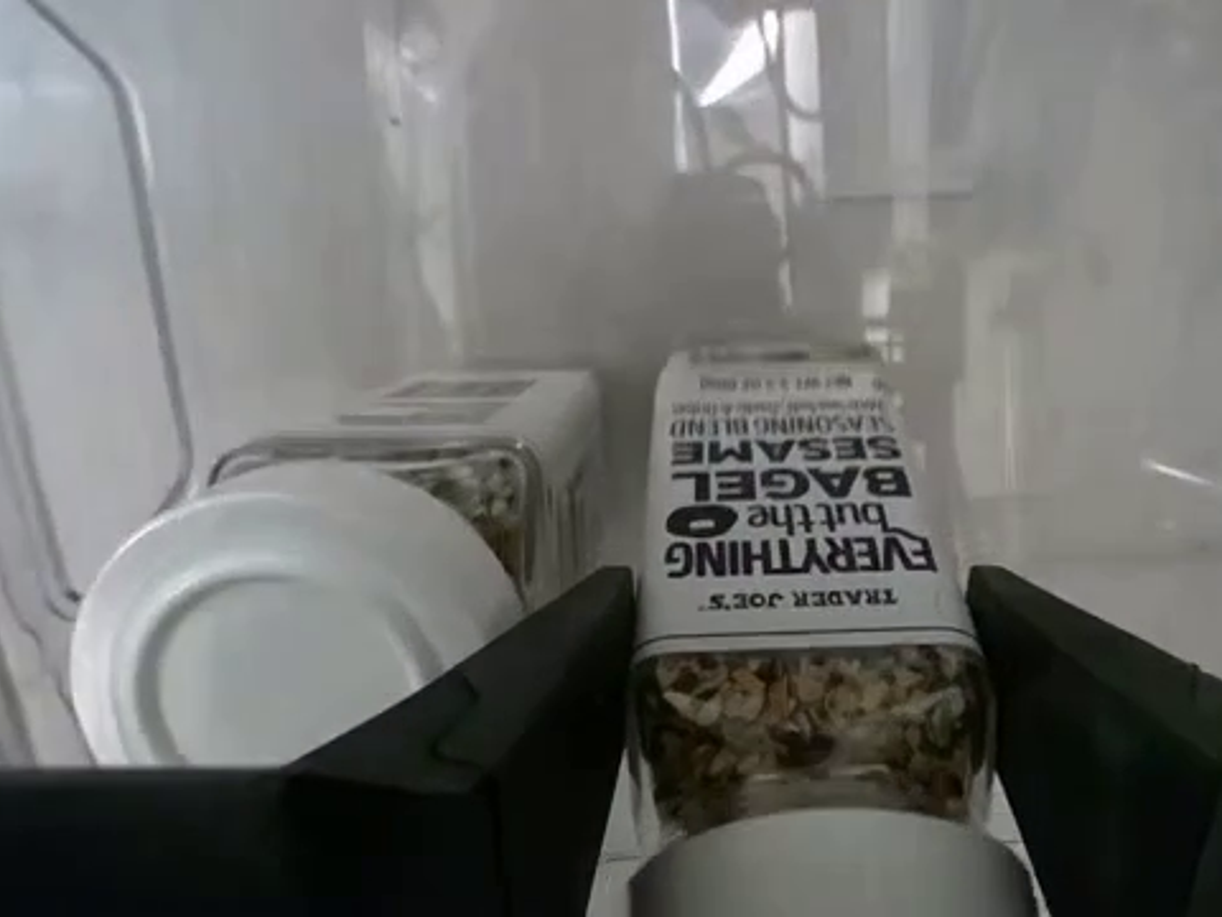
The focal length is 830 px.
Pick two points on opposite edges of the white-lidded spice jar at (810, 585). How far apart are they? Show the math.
True size ≈ 3.6 cm
Opposite edges: (642, 597), (954, 576)
Size in the image = sqrt((954 - 642)^2 + (597 - 576)^2) = 313 px
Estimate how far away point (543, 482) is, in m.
0.117
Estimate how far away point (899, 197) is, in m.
0.182
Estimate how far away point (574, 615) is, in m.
0.089
